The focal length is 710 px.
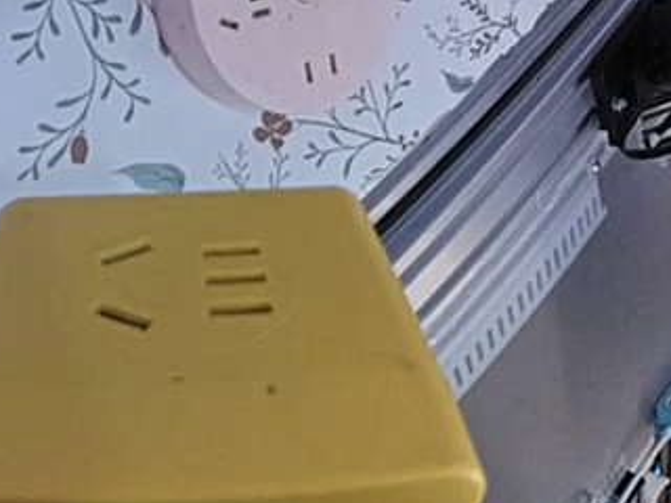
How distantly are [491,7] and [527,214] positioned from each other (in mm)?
134

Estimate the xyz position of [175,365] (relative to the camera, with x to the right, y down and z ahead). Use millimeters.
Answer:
(-17, 12, 75)

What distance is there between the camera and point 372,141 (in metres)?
0.337

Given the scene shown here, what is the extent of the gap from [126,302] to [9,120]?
0.171 m

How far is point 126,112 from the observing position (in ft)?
0.821

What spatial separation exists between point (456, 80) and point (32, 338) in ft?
1.059

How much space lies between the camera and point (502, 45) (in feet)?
1.266

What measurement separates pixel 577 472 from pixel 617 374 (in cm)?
9.8

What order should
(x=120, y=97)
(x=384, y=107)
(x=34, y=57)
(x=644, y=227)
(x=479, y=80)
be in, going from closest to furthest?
1. (x=34, y=57)
2. (x=120, y=97)
3. (x=384, y=107)
4. (x=479, y=80)
5. (x=644, y=227)

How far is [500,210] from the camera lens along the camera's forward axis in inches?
16.55

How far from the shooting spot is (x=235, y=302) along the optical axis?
0.085 meters

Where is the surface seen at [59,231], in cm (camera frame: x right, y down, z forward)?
(-3.8, -0.2, 9.4)

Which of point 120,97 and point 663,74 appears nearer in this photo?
point 120,97

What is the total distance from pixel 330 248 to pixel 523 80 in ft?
1.136

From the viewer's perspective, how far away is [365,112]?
32.9cm

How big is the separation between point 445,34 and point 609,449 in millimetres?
500

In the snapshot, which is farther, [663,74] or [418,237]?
[663,74]

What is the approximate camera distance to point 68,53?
0.228 metres

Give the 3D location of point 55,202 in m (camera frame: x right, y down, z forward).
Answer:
(-0.041, -0.007, 0.100)

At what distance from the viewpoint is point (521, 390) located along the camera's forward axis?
1.640ft

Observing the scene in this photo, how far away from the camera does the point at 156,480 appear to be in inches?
2.46

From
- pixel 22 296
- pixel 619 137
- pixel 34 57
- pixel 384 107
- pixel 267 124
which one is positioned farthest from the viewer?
pixel 619 137

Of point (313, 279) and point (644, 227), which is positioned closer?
point (313, 279)
